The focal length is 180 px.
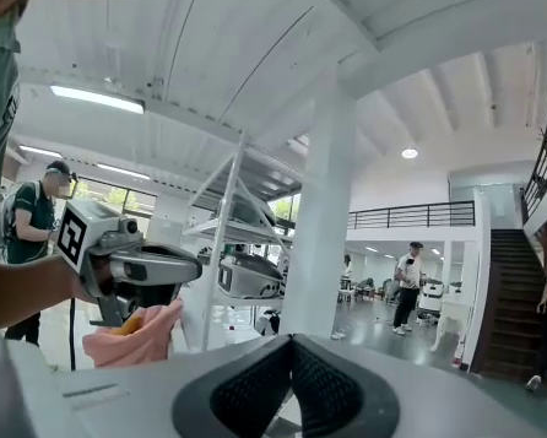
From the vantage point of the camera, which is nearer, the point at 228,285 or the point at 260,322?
the point at 228,285

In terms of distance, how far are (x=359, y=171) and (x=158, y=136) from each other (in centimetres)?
684.3

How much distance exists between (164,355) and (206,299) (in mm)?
879

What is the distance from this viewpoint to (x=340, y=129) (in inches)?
45.75

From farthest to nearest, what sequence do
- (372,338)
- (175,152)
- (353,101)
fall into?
(175,152) → (372,338) → (353,101)

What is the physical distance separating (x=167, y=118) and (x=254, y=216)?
1969 mm

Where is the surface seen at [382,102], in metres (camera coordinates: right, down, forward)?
(2.881, -3.350, 4.312)

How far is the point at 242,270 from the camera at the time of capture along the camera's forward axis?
3.535 feet

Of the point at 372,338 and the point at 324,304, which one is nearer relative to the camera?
the point at 324,304

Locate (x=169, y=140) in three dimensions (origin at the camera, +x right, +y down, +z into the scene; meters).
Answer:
(-1.781, -1.373, 2.978)

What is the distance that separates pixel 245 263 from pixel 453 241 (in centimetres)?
587.7

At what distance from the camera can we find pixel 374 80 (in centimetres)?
112.0

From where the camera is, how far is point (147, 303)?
221 millimetres

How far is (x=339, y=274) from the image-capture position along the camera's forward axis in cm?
103.4

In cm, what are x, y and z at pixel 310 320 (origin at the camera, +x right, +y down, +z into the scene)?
(19.8, 55.5, 90.2)

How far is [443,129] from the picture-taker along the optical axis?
173.51 inches

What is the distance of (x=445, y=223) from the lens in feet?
13.980

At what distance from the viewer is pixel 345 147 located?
1.166m

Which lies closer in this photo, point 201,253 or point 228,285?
point 228,285

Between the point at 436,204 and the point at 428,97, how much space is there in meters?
3.190

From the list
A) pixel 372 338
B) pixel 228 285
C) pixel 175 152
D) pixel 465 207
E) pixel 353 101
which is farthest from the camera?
pixel 465 207

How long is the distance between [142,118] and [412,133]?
24.082 ft

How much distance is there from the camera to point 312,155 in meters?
1.218
